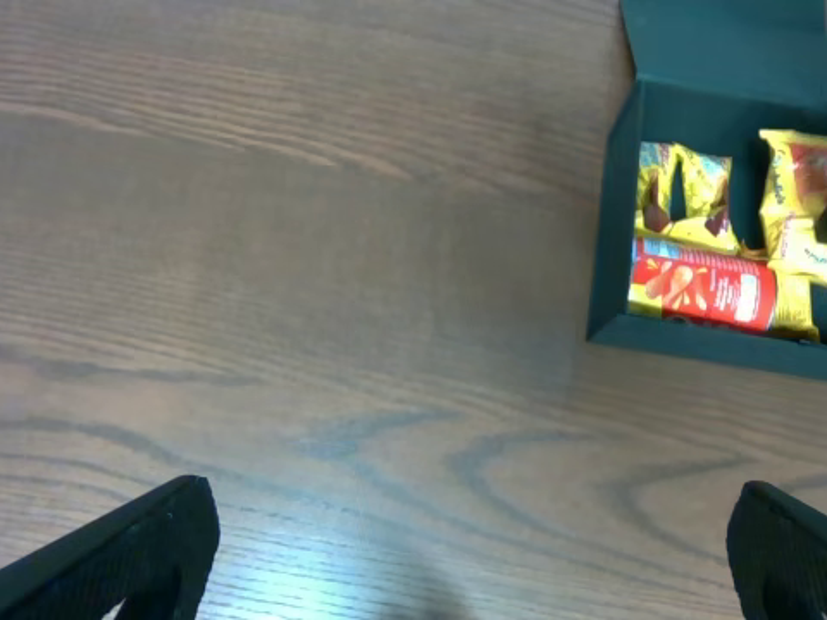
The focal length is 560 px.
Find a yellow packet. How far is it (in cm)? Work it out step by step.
Location: (803, 174)
Edge pixels: (801, 134), (805, 275)
Apparent span = √((805 - 801)² + (275 - 134)²) = 141 px
Real span ≈ 10.5 cm
Distance = focal length · real span / apparent span = 560 · 10.5 / 141 = 41.7 cm
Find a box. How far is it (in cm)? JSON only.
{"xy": [746, 71], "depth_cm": 42.5}
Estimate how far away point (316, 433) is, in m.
0.392
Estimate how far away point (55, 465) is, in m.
0.377
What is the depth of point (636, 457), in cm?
40.0
